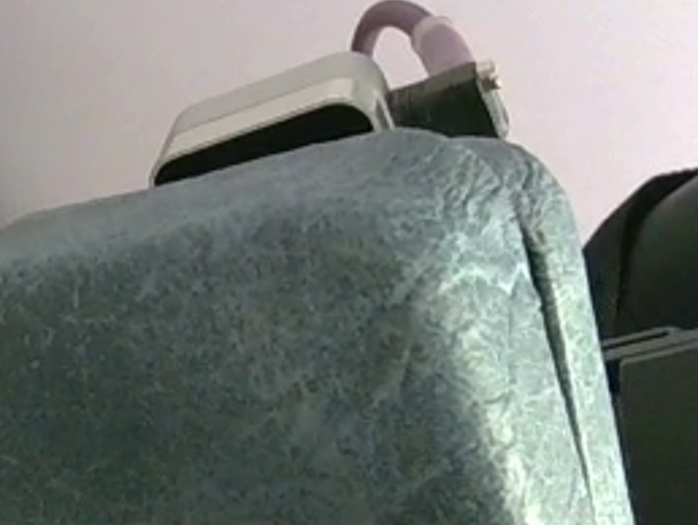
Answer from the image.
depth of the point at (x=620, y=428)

162 mm

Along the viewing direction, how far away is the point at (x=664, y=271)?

267 mm

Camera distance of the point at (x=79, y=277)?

86 mm

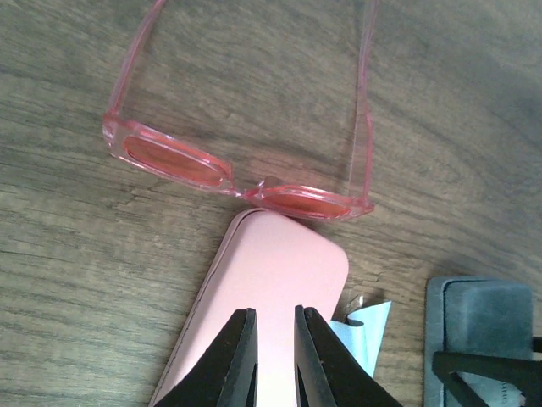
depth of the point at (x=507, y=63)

290 mm

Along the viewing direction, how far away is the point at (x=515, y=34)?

294 mm

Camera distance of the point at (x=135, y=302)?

178 mm

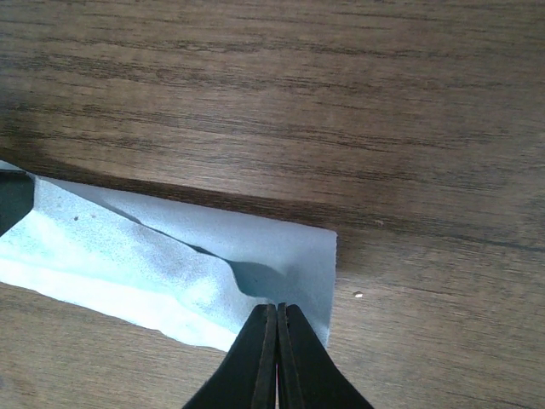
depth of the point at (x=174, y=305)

110 mm

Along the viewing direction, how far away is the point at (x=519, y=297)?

105 mm

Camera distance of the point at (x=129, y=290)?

112 mm

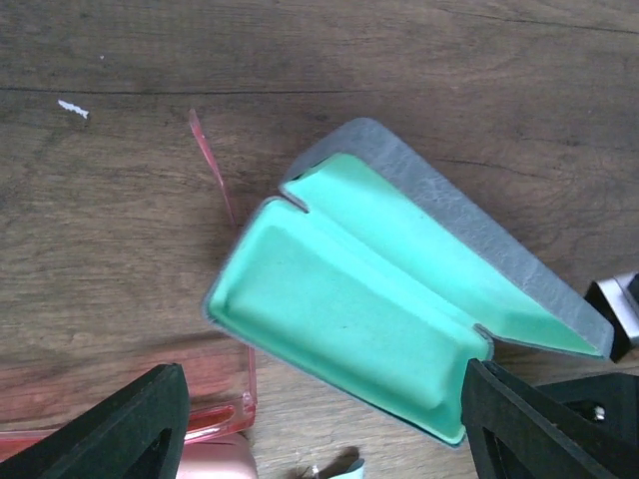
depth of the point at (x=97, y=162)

192 mm

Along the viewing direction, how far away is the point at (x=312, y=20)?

212 mm

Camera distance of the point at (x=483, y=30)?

235 mm

